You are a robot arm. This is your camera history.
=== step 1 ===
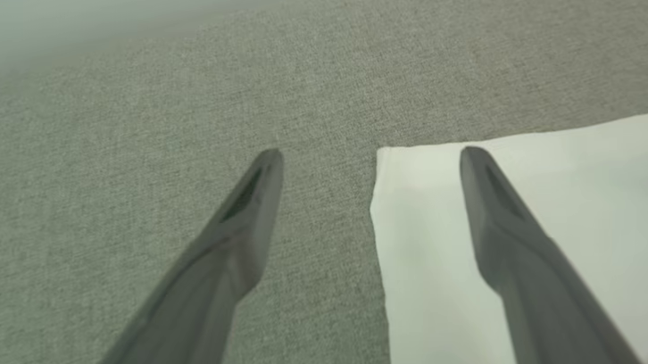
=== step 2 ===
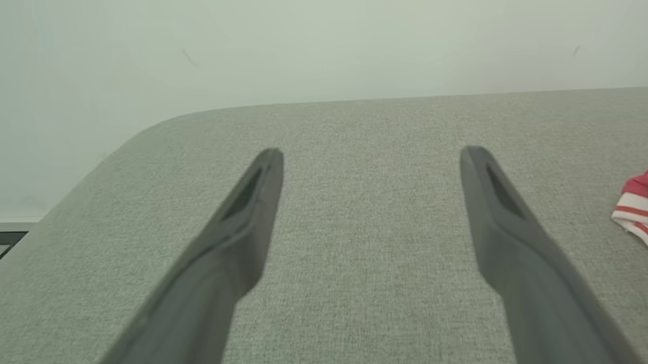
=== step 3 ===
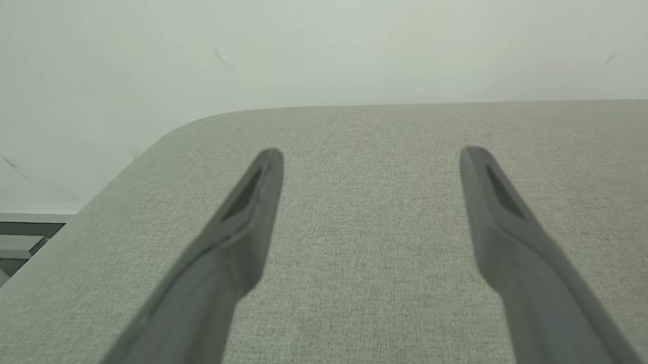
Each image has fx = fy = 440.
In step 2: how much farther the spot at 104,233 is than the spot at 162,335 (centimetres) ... 28.4
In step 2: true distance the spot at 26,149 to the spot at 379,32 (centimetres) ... 64.8
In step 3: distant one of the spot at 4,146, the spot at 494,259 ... spot at 4,146
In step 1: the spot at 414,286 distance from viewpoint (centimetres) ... 15.4
